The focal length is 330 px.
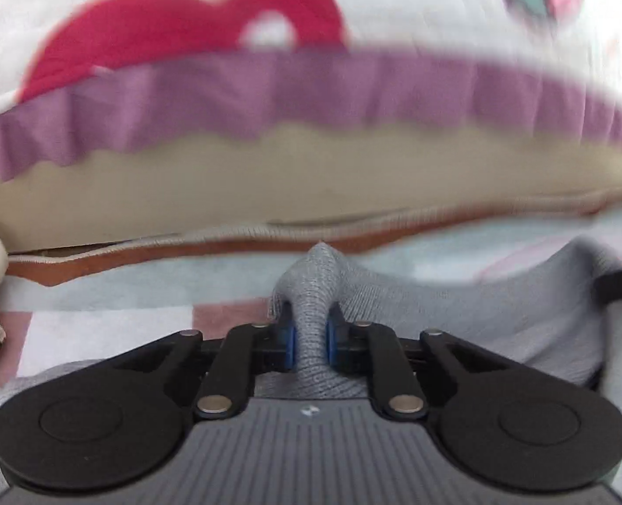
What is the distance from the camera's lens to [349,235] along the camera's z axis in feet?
0.67

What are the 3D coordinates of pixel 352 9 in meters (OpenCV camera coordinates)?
(0.020, -0.112, 0.119)

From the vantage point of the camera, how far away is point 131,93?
0.425 ft

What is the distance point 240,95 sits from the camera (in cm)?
14.4

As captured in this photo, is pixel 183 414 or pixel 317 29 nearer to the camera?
pixel 183 414

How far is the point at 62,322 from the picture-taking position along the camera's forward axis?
0.541 feet

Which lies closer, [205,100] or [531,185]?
[205,100]

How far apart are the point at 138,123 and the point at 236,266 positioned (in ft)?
0.33

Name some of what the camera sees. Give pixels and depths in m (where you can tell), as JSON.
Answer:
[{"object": "grey knit garment", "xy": [458, 313]}, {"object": "pale printed cloth", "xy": [129, 295], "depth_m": 0.181}, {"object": "purple ruffle", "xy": [304, 90], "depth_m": 0.148}]

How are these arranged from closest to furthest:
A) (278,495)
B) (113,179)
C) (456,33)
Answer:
(278,495) → (456,33) → (113,179)

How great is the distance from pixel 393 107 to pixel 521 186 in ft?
0.46

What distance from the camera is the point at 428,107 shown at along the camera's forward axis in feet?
0.53

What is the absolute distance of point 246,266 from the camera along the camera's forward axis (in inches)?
7.52

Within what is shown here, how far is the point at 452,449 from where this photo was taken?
0.151 ft

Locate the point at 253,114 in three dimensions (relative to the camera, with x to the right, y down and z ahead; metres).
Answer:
(-0.029, -0.070, 0.153)

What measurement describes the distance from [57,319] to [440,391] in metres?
0.22

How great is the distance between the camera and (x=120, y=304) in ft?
0.58

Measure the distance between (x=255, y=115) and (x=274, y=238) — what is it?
0.08m
